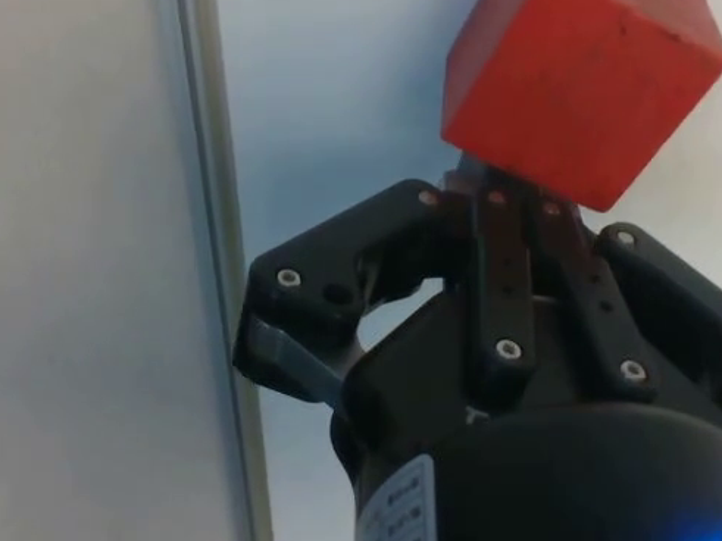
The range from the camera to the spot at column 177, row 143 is 29.5 centimetres.
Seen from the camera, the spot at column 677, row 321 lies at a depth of 17.2 centimetres.
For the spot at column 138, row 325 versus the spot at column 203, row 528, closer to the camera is the spot at column 138, row 325.
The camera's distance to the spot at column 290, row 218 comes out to 30.8 centimetres.
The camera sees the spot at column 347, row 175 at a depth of 29.4 centimetres.
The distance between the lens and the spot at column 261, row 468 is 39.9 centimetres.
